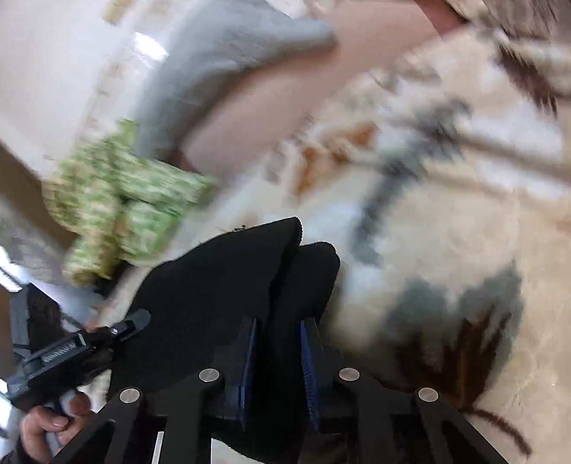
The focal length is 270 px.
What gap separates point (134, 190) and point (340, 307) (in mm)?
594

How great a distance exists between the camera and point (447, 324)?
107 mm

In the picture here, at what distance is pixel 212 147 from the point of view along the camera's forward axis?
571 millimetres

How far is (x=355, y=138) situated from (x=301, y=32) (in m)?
0.250

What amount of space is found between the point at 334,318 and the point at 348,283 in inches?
1.00

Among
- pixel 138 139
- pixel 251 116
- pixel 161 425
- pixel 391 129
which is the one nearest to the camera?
pixel 161 425

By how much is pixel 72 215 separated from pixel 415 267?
922mm

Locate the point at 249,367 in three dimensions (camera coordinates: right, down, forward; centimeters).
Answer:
(-1.2, 4.5, 7.9)

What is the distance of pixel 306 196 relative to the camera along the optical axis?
0.282 metres

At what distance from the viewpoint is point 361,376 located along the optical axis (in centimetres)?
7.2

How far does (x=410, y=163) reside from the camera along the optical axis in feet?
0.632

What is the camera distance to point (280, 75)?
1.462 feet

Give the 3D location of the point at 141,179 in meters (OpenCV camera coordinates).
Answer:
(-0.346, -0.134, 0.569)

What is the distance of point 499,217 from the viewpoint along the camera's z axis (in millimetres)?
115

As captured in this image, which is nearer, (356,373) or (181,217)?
(356,373)

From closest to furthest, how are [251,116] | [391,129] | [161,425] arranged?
[161,425] → [391,129] → [251,116]

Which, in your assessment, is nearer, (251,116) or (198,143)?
(251,116)

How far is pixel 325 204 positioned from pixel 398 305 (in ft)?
0.440

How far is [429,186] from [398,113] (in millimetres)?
111

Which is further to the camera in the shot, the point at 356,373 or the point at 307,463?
the point at 307,463

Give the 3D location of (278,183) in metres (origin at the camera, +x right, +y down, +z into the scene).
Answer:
(-0.009, -0.065, 0.350)

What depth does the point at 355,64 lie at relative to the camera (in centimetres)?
39.5

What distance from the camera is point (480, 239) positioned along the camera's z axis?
0.391 feet
